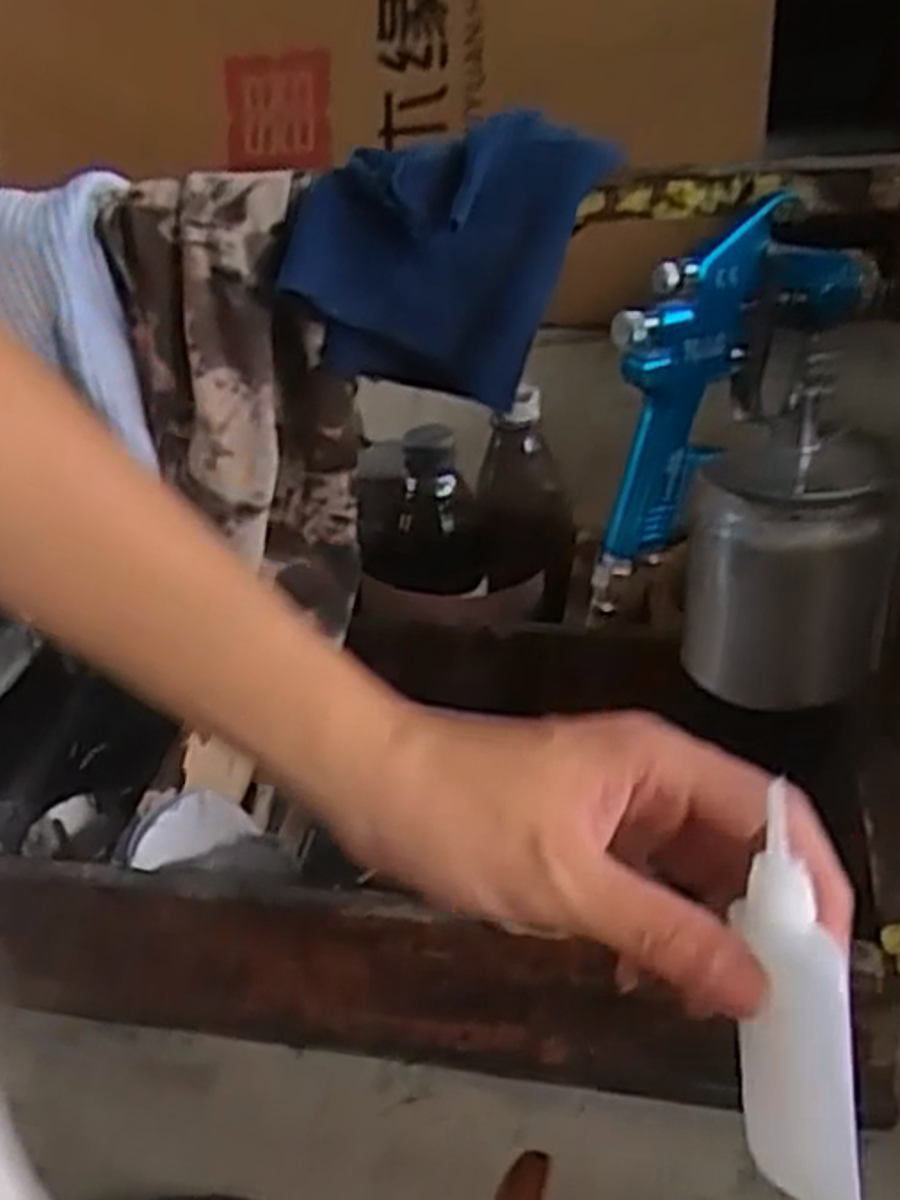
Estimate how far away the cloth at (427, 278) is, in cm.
53.4
